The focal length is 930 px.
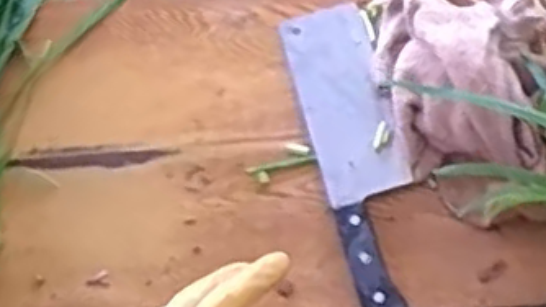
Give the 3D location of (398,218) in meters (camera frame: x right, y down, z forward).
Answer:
(0.096, 0.050, 0.715)

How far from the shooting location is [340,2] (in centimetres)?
78.4

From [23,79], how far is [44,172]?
0.270 ft

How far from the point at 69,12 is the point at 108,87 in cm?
8.0

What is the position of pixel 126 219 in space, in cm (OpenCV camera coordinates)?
(-11.2, 5.1, 73.2)

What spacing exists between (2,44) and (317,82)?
0.26 meters

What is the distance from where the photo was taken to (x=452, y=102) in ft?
2.25

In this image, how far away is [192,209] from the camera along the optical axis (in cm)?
73.0

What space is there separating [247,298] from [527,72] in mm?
293

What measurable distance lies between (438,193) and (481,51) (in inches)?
4.59

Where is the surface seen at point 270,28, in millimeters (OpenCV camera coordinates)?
(-2, -103, 777)

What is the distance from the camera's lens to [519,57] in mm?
705

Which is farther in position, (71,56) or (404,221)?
(71,56)

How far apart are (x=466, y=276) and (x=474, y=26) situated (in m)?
0.19

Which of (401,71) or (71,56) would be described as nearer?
(401,71)

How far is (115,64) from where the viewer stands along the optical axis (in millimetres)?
778

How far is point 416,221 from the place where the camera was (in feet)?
2.34

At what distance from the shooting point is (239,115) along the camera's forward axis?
2.487ft

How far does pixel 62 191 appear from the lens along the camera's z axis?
2.466 feet

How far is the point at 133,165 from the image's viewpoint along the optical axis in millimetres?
741
